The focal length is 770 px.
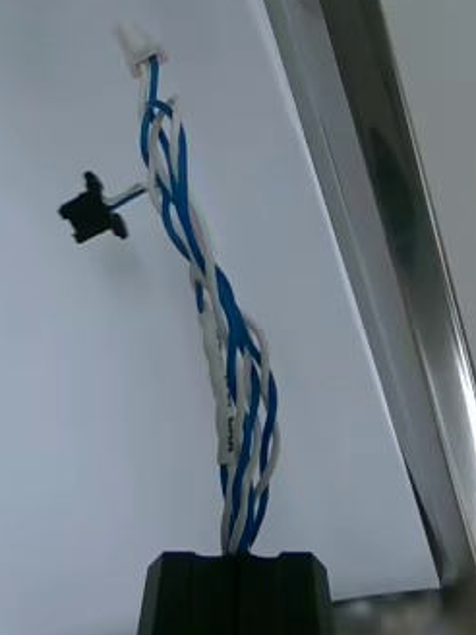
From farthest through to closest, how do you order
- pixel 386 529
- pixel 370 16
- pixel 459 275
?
pixel 386 529
pixel 459 275
pixel 370 16

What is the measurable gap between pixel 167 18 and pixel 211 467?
0.121 metres

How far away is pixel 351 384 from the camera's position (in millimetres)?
210

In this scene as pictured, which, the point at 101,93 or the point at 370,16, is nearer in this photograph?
the point at 370,16

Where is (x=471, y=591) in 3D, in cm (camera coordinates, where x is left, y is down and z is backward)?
(-6.1, 7.1, -21.1)

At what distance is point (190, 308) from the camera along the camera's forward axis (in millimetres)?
203

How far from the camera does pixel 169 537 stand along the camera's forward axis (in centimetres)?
22.7

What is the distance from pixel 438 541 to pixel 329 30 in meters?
0.142

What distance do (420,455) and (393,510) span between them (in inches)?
0.87

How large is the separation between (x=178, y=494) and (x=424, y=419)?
73mm

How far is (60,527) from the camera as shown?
0.226 meters

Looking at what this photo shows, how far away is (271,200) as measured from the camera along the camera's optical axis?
0.192m

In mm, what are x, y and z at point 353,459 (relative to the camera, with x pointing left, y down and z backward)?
(-32, 38, -218)

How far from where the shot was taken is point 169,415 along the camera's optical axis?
214 mm

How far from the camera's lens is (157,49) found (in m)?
0.179

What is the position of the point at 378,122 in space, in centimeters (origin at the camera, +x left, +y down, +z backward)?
(-3.0, -4.1, -15.8)

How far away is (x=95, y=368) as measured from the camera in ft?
0.685

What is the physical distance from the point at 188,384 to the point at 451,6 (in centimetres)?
11.9

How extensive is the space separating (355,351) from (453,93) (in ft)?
0.235

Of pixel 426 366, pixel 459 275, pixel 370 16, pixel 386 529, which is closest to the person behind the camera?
pixel 370 16

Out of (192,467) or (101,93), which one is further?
(192,467)

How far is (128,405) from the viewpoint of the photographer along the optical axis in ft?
0.697

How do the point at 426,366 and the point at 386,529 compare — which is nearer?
the point at 426,366
